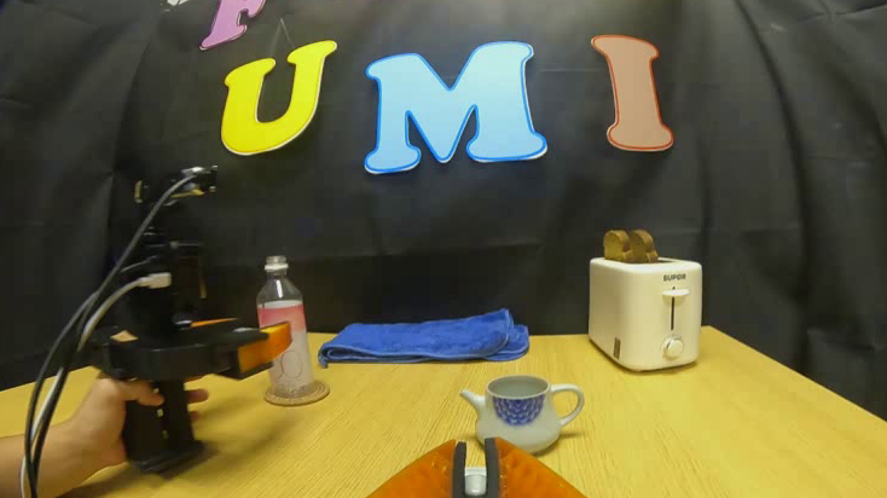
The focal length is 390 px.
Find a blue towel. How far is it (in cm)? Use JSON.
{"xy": [482, 336], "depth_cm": 61.7}
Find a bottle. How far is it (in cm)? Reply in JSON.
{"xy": [278, 303], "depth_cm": 42.2}
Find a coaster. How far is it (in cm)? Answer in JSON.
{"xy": [316, 394], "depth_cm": 44.9}
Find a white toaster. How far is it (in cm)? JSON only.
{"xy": [643, 297], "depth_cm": 46.3}
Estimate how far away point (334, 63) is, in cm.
70.0
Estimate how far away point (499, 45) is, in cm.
67.3
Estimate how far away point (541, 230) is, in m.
0.698
